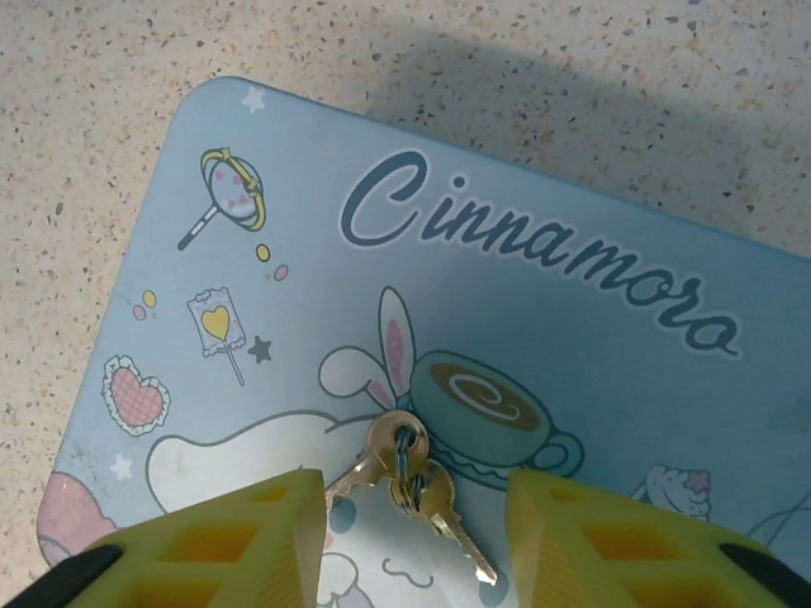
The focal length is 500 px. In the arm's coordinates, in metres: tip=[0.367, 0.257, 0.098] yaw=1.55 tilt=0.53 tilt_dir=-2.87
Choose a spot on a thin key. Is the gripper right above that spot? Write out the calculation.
Thin key: at (435, 509)
Spot straight below the gripper: (421, 481)
Offset right in the image ≈ 0.002 m
Offset up in the image ≈ -0.006 m
Image right, in the arm's axes = (cos(yaw), sin(yaw)) = (cos(1.55), sin(1.55)) = (0.021, 1.000)
Image up, in the arm's axes = (-sin(yaw), cos(yaw)) = (-1.000, 0.021)
Move = offset right · image right + offset up · image up = 0.002 · (0.021, 1.000) + (-0.006) · (-1.000, 0.021) = (0.006, 0.002) m
New position = tip + move = (0.367, 0.257) + (0.006, 0.002) = (0.373, 0.259) m
Distance to move = √(0.006² + 0.002²) = 0.006 m
Lined up (within 0.02 m)? 0.006 < 0.02, so yes
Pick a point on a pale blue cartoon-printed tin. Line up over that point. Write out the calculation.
Pale blue cartoon-printed tin: at (333, 269)
Spot straight below the gripper: (421, 481)
Offset right in the image ≈ -0.019 m
Offset up in the image ≈ 0.044 m
Image right, in the arm's axes = (cos(yaw), sin(yaw)) = (cos(1.55), sin(1.55)) = (0.021, 1.000)
Image up, in the arm's axes = (-sin(yaw), cos(yaw)) = (-1.000, 0.021)
Move = offset right · image right + offset up · image up = -0.019 · (0.021, 1.000) + 0.044 · (-1.000, 0.021) = (-0.044, -0.018) m
New position = tip + move = (0.367, 0.257) + (-0.044, -0.018) = (0.323, 0.239) m
Distance to move = √((-0.044)² + (-0.018)²) = 0.048 m
Lined up before the move (within 0.02 m)? 0.048 ≥ 0.02, so no
